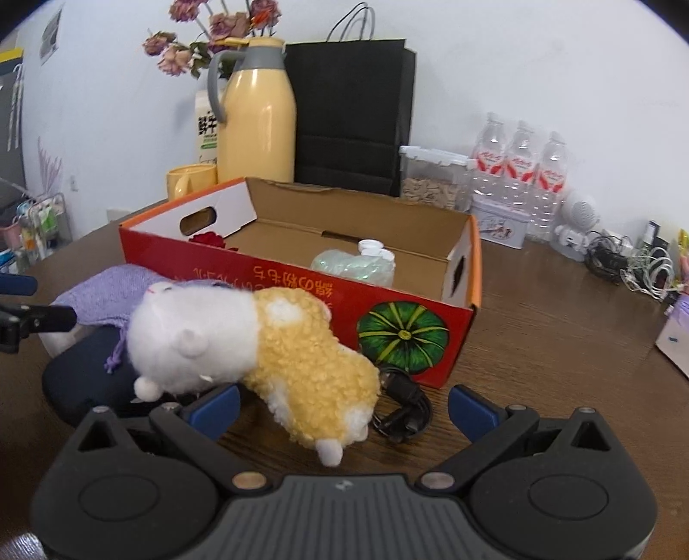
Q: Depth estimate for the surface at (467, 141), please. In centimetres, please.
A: about 54 centimetres
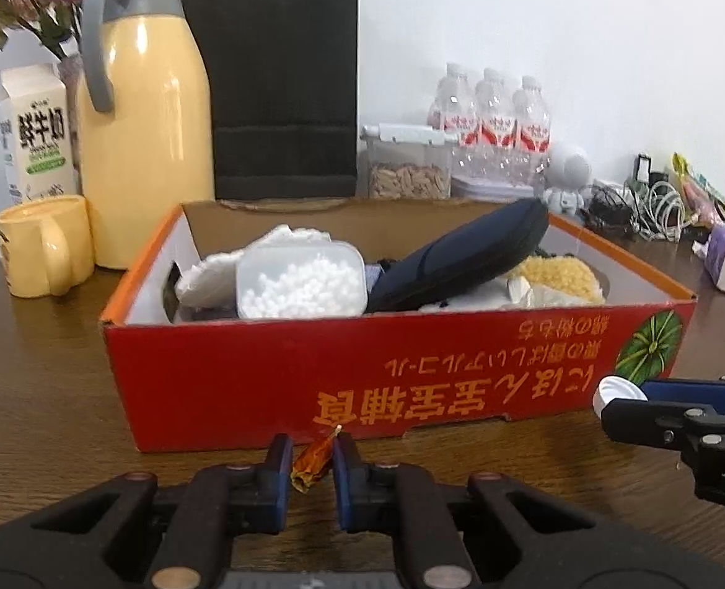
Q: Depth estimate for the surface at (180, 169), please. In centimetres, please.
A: about 40 centimetres
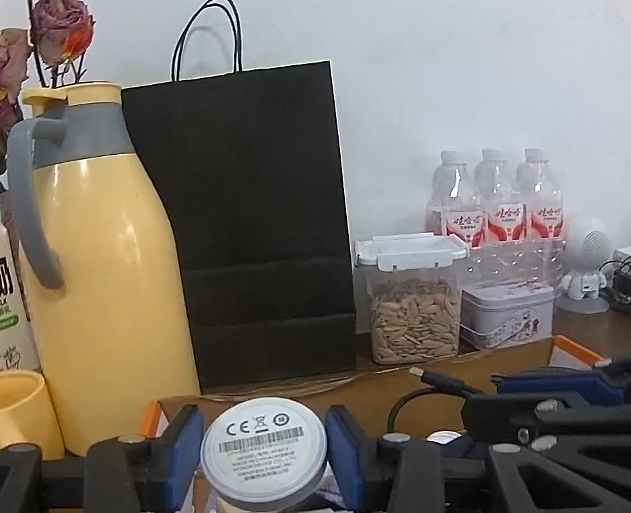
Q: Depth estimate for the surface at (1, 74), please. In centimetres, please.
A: about 36 centimetres
